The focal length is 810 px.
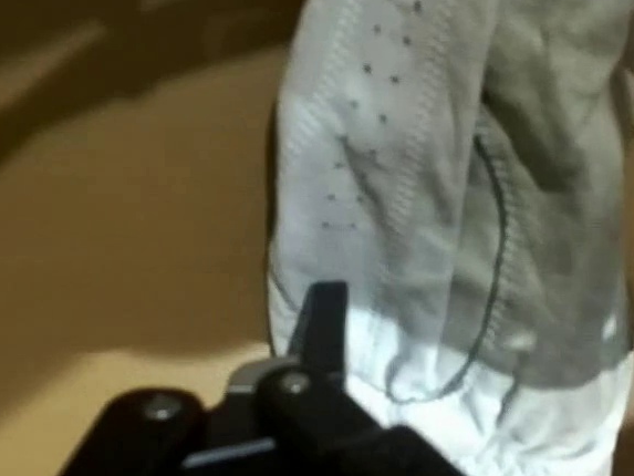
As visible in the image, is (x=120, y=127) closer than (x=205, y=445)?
No

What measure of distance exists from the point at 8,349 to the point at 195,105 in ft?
0.216

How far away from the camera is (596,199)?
149mm

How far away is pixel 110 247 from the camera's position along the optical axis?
175 mm

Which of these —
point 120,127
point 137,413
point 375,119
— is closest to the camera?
point 137,413

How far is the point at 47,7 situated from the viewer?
0.160 meters

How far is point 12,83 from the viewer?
163 millimetres

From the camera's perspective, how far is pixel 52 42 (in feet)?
0.531

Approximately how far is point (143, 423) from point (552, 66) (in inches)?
3.65

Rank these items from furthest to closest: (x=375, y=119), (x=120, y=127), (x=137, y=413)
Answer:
(x=120, y=127) → (x=375, y=119) → (x=137, y=413)

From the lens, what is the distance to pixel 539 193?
0.153 meters

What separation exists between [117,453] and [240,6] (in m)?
0.095

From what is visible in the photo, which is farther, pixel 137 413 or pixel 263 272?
pixel 263 272

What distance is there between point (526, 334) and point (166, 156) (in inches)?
3.22

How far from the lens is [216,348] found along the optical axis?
18.5 cm

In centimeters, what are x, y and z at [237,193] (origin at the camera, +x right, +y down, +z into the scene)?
(-1.7, -1.0, 17.5)

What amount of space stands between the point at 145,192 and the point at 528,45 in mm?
83

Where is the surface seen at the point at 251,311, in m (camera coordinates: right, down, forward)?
(-0.014, 0.017, 0.184)

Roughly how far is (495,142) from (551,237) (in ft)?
0.070

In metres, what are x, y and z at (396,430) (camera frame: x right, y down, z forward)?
(0.010, 0.024, 0.101)

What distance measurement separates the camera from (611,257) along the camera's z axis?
0.153m

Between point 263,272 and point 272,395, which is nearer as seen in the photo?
point 272,395

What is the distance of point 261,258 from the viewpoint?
18.0 centimetres
